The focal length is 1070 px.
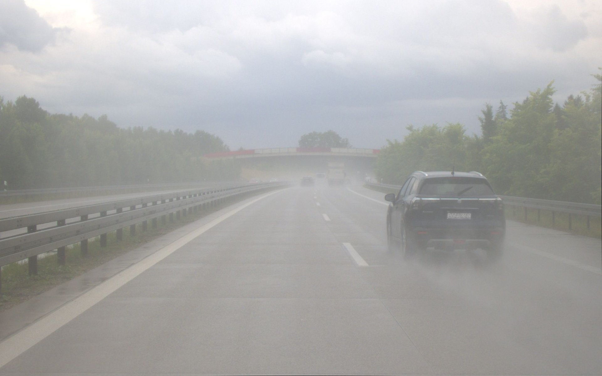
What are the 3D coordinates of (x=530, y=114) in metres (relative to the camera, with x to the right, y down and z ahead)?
(10.83, -3.22, 50.16)

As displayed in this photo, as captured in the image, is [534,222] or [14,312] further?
[534,222]

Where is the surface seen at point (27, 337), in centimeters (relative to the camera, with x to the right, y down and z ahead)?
(-250, 141, 991)

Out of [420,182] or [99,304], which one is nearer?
[99,304]

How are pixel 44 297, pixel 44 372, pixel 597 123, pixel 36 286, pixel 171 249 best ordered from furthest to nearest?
pixel 597 123, pixel 171 249, pixel 36 286, pixel 44 297, pixel 44 372

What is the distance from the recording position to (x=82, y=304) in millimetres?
12341

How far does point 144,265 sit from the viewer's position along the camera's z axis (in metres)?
17.5

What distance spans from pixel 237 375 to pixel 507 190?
9.16 meters

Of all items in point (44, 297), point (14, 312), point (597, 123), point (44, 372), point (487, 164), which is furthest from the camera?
point (597, 123)

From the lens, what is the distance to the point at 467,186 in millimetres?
16563

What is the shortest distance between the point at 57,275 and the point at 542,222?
7395mm

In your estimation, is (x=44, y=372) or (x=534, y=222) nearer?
(x=44, y=372)

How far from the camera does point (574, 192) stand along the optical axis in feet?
139

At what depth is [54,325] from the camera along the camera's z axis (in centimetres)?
1072

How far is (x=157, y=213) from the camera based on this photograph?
88.7ft

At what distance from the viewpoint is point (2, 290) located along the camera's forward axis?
13421 millimetres

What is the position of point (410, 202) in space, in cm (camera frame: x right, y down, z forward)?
(171, 28, 1652)

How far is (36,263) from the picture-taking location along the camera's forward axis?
57.8ft

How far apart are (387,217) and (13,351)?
842 centimetres

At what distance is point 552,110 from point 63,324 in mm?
42216

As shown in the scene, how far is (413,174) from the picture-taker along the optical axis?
16.6m

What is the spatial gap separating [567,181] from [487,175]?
91.4ft

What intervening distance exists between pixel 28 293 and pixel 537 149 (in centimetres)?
3863
